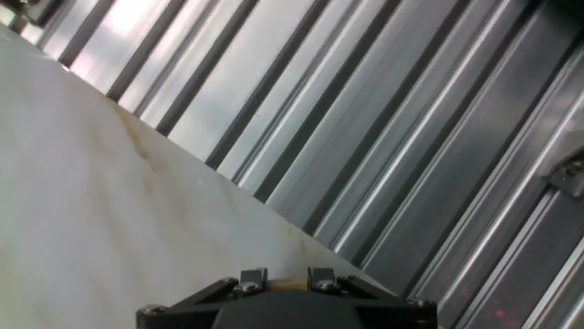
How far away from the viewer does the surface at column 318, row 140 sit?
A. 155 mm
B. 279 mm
B.
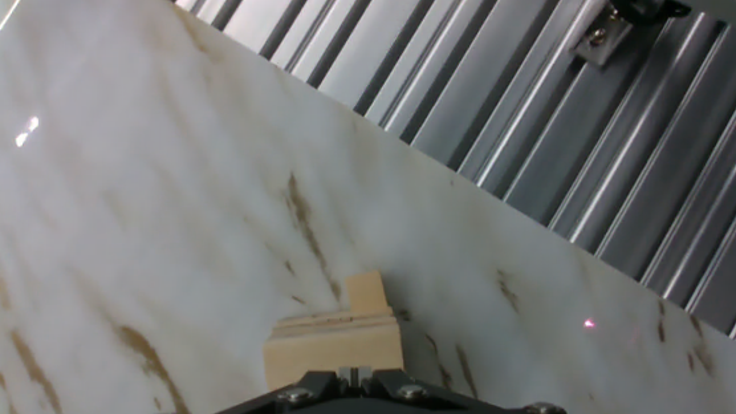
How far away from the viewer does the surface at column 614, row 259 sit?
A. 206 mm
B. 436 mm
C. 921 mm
B.
